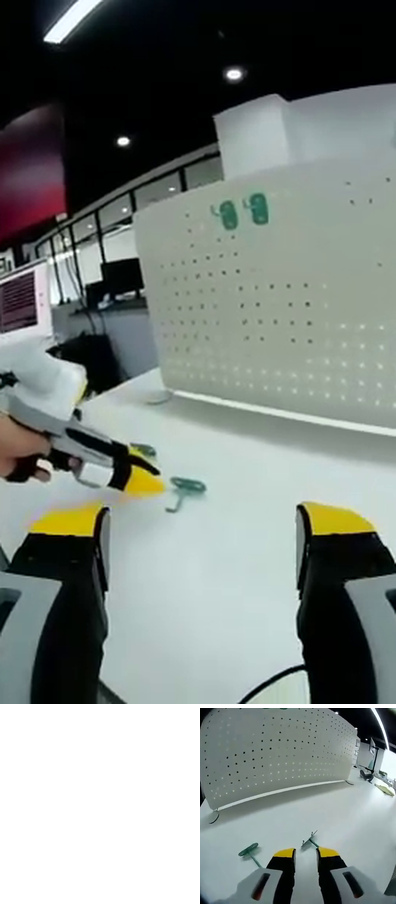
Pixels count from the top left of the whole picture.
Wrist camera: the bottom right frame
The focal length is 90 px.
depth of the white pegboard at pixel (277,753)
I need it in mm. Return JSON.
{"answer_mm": 218}
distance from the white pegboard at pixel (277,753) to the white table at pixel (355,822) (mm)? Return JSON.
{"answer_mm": 299}
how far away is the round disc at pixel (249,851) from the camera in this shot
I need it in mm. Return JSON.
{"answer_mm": 117}
